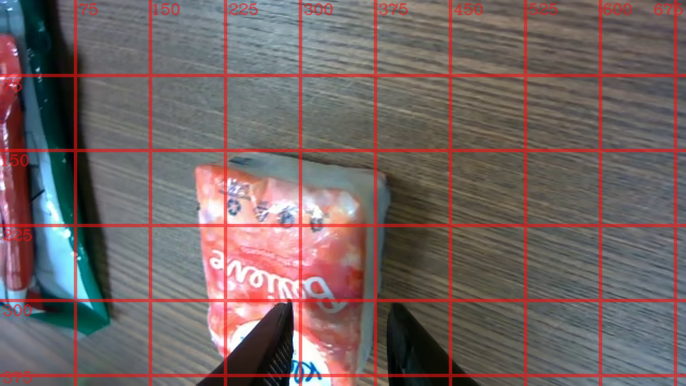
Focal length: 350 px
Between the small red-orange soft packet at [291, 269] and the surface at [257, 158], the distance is thirty-eight millimetres.
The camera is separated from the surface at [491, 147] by ninety-four millimetres.
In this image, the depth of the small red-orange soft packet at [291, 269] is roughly ninety-seven millimetres.
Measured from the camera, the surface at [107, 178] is one hundred fifty-four millimetres away.
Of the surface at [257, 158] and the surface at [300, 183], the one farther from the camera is the surface at [257, 158].
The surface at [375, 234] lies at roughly ninety-six millimetres from the camera.
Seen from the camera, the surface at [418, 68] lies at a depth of ninety-four millimetres.
